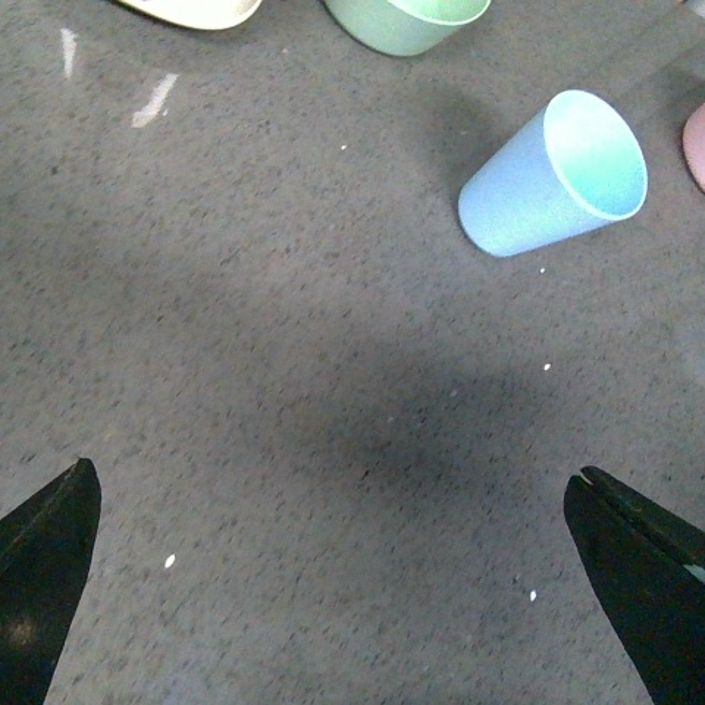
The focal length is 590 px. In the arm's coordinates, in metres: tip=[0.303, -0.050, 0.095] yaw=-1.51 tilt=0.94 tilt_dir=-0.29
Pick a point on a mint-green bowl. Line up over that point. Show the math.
Mint-green bowl: pixel (398, 28)
Where the gripper would land: (119, 529)
Offset right in the image ≈ 0.125 m
Offset up in the image ≈ 0.290 m
Image right, in the arm's axes = (cos(yaw), sin(yaw)) = (cos(-1.51), sin(-1.51)) = (0.061, -0.998)
Image up, in the arm's axes = (-sin(yaw), cos(yaw)) = (0.998, 0.061)
Move = offset right × image right + offset up × image up = 0.125 × (0.061, -0.998) + 0.290 × (0.998, 0.061) = (0.297, -0.107) m
New position = tip + move = (0.303, -0.050) + (0.297, -0.107) = (0.600, -0.157) m
Distance to move = √(0.297² + (-0.107)²) = 0.316 m
Lined up before the move (within 0.02 m)? 0.316 ≥ 0.02, so no
